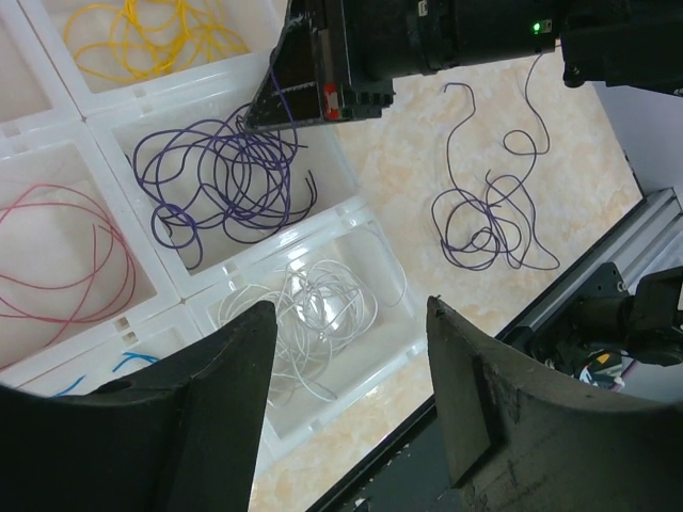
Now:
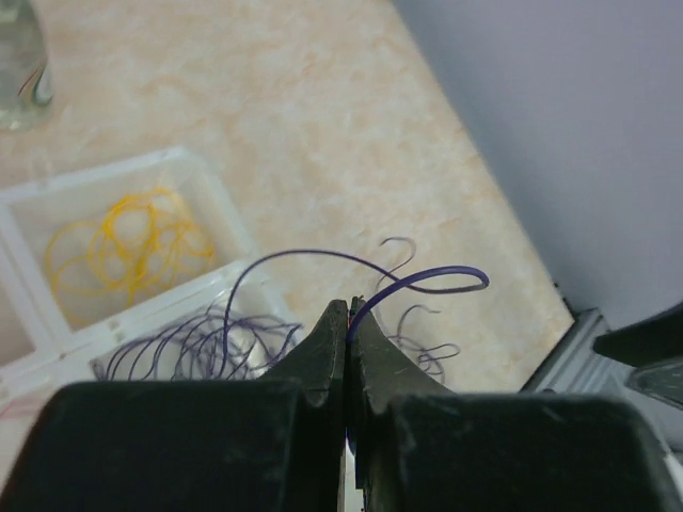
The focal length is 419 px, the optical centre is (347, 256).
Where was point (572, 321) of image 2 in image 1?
[641, 198]
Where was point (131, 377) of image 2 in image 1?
[163, 183]
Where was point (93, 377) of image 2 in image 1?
[119, 147]
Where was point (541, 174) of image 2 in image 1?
hidden
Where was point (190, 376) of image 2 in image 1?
[226, 190]
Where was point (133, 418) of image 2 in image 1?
on the gripper
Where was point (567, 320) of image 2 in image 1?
[635, 195]
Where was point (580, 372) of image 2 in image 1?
[646, 249]
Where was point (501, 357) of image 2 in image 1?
[559, 223]
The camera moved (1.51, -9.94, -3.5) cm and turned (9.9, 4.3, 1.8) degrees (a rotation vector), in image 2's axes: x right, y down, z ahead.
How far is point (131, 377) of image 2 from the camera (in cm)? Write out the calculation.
In image 1: (163, 183)
Lens distortion: small
Corrected for the turn = (163, 183) rotated by (-9.9, -4.3, -1.8) degrees = (126, 261)
Shift in y = 261 - 377 = -116 px
Pixels from centre = 261 - 256 = 5 px
Depth = (focal length * move down - pixels from centre * move ahead) / shift = (419 * (-9.94) - 5 * (-3.5)) / (-116) = (-4164.86 - (-17.5)) / (-116) = -4147.36 / (-116) = 35.8 cm
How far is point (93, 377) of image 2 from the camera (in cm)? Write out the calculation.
In image 1: (119, 147)
Lens distortion: small
Corrected for the turn = (119, 147) rotated by (-9.9, -4.3, -1.8) degrees = (81, 226)
Shift in y = 226 - 377 = -151 px
Pixels from centre = 226 - 256 = -30 px
Depth = (focal length * move down - pixels from centre * move ahead) / shift = (419 * (-9.94) - (-30) * (-3.5)) / (-151) = (-4164.86 - 105) / (-151) = -4269.86 / (-151) = 28.3 cm
